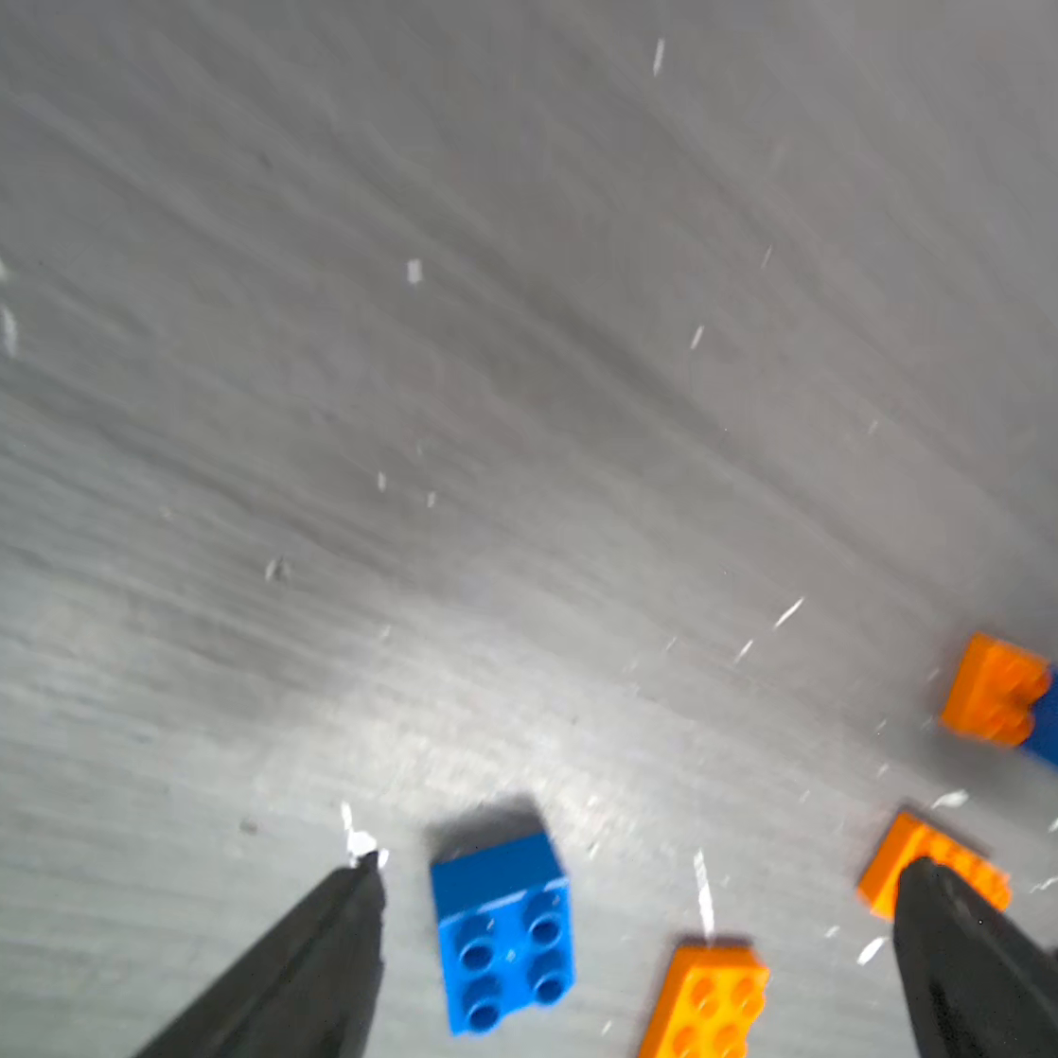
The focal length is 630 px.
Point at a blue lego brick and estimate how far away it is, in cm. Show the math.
Location: (502, 889)
Edges: (440, 942), (570, 926)
Size in the image = √((570 − 440)² + (942 − 926)²) = 131 px
Real size ≈ 3.0 cm
Distance = focal length × real size / size in the image = 630 × 3.0 / 131 = 14.4 cm
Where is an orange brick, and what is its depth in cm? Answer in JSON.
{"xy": [710, 1003], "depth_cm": 19.2}
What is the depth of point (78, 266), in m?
0.110
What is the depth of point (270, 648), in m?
0.134
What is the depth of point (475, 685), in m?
0.154
